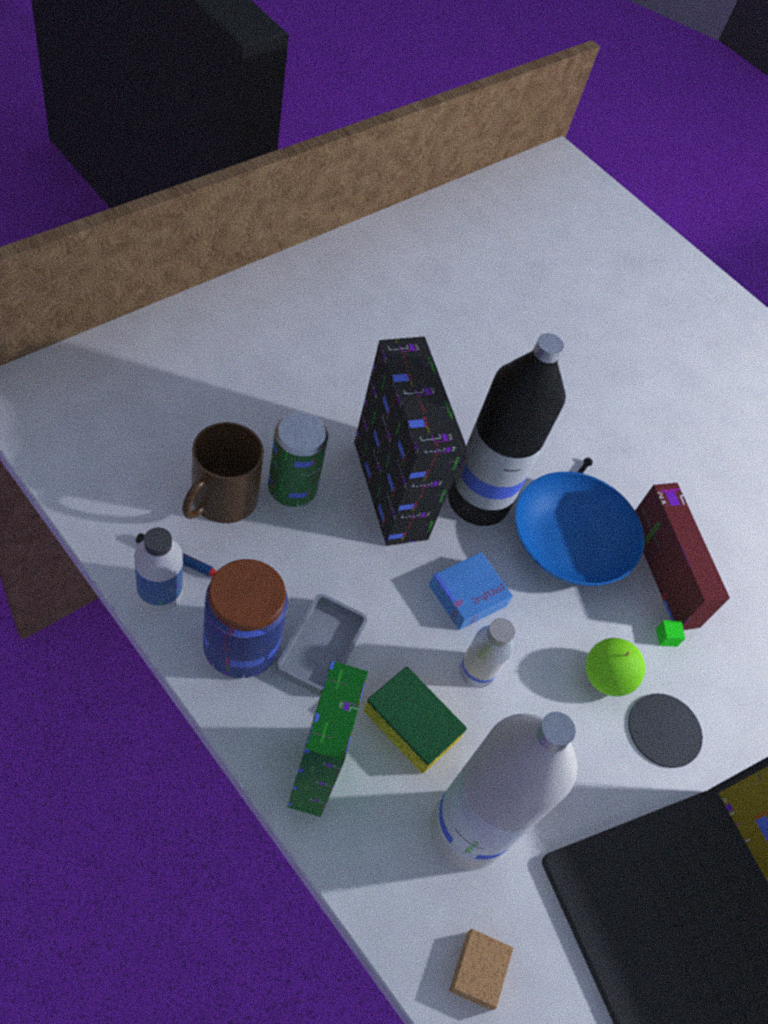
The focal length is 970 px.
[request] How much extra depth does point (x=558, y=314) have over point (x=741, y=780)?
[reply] 1.5 ft.
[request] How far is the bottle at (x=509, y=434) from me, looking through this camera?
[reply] 3.7 ft.
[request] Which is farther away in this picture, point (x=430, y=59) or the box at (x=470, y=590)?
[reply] Point (x=430, y=59).
